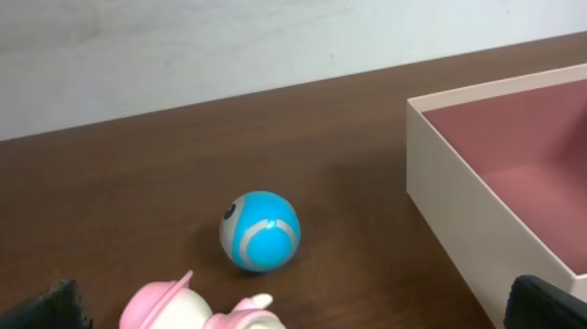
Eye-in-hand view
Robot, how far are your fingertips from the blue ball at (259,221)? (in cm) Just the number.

21.2

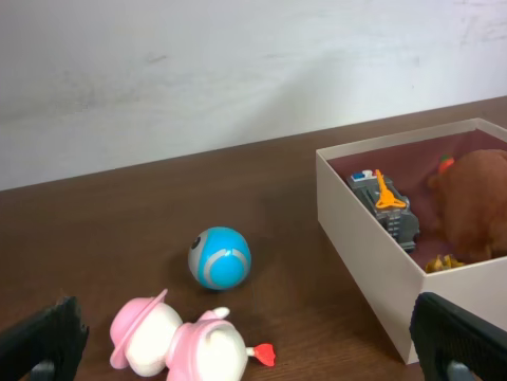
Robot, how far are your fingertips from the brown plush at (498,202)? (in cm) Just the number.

29.2

